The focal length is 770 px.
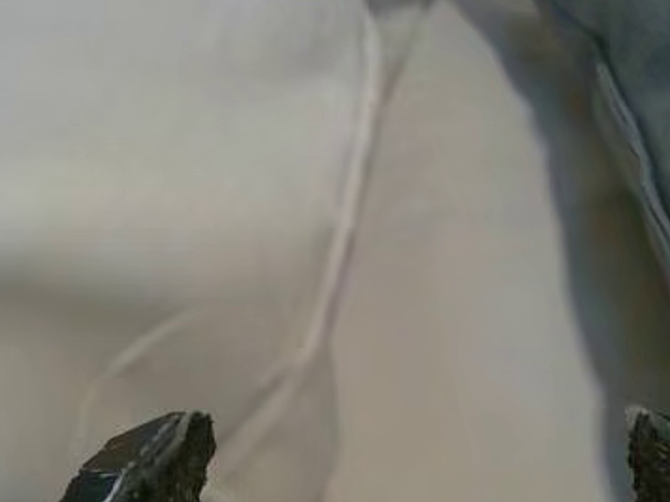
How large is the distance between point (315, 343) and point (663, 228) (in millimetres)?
100

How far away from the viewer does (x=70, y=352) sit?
12.4 cm

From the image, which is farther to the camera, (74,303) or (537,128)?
(537,128)

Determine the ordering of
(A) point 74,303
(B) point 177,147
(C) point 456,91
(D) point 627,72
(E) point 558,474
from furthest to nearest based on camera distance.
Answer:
(C) point 456,91 → (D) point 627,72 → (E) point 558,474 → (B) point 177,147 → (A) point 74,303

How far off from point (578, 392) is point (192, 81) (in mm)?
129

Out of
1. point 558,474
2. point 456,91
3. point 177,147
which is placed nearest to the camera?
point 177,147

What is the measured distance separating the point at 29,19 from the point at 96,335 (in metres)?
0.064

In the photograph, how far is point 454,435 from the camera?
0.206m

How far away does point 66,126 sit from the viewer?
141 millimetres

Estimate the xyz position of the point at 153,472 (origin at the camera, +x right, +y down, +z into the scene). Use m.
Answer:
(-0.021, 0.026, 0.088)

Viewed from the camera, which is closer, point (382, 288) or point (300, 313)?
point (300, 313)

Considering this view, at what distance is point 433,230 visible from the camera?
256 mm

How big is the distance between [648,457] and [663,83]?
145 millimetres

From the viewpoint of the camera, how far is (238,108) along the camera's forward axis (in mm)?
175

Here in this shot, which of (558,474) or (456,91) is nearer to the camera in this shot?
(558,474)

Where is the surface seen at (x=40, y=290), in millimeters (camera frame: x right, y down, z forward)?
(-47, 6, 121)

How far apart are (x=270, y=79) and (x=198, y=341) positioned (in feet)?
0.229

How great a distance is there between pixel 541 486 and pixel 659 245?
74mm

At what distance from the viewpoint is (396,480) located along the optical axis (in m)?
0.199

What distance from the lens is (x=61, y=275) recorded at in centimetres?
12.5

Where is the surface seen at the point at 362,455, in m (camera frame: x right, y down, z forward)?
(0.007, 0.056, 0.204)

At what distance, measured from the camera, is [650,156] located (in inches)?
8.63

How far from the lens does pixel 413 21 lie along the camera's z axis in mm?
307
